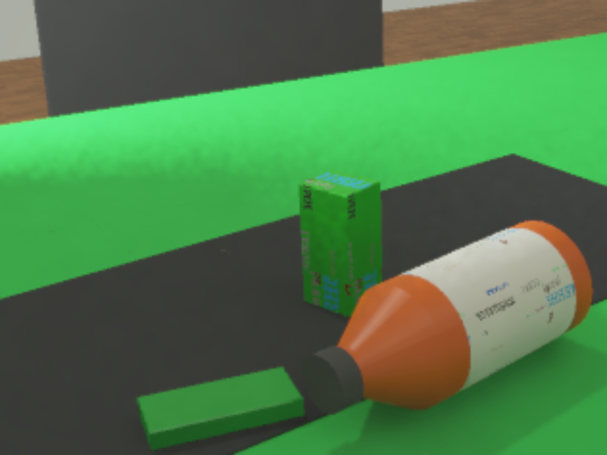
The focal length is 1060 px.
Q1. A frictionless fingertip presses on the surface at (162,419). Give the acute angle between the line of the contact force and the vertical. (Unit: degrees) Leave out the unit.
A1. 2

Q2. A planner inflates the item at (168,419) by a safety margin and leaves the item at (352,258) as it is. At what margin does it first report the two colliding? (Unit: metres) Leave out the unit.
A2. 0.082

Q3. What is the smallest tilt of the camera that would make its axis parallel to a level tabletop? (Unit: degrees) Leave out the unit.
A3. 22

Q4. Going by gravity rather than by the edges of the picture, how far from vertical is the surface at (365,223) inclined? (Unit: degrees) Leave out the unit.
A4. 0

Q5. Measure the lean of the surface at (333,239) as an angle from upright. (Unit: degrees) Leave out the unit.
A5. 0

